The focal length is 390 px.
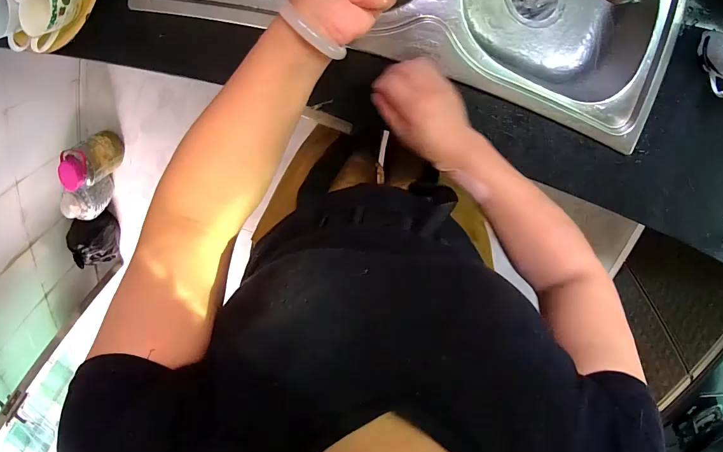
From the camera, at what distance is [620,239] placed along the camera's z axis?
3.952 feet

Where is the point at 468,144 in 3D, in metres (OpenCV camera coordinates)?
(0.112, -0.084, 0.391)

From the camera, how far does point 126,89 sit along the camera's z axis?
51.45 inches

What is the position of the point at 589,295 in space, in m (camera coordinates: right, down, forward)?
(0.192, 0.060, 0.284)

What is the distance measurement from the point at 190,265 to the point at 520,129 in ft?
1.390

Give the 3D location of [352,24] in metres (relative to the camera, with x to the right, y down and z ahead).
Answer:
(-0.006, -0.153, 0.270)

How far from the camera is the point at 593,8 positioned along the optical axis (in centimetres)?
48.2

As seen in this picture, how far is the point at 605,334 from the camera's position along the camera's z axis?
9.89 inches

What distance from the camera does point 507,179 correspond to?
384 mm

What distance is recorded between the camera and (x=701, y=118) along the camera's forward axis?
0.405 m

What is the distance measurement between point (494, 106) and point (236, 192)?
1.118ft

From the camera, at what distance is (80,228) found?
1.452 metres

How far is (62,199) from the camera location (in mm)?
1342

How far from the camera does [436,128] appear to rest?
0.380 meters

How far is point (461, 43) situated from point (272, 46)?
0.890ft
